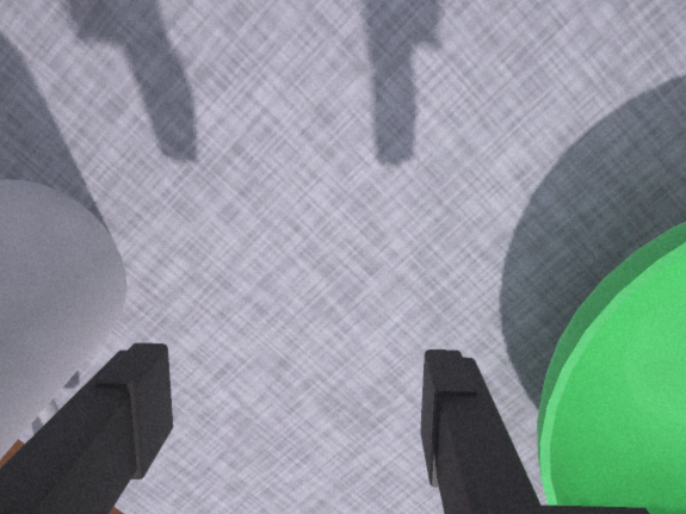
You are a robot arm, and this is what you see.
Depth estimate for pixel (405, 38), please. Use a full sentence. In camera coordinates, pixel (405, 38) has a depth of 7.3 inches.
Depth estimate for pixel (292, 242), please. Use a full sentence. In camera coordinates, pixel (292, 242) has a depth of 8.3 inches.
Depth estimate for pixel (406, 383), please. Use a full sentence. In camera coordinates, pixel (406, 383) has a depth of 9.0 inches.
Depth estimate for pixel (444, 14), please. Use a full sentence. In camera coordinates, pixel (444, 14) has a depth of 7.2 inches.
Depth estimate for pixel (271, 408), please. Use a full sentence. In camera coordinates, pixel (271, 408) has a depth of 9.3 inches.
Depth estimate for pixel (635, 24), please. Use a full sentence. In camera coordinates, pixel (635, 24) has a depth of 7.1 inches.
